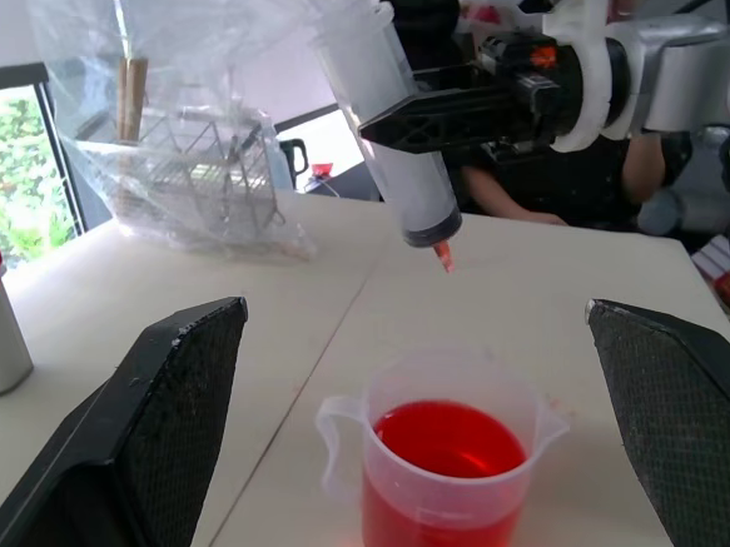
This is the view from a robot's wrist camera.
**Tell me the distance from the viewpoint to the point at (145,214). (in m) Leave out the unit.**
0.573

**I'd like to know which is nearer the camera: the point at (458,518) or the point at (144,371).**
point at (144,371)

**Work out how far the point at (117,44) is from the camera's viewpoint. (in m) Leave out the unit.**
0.455

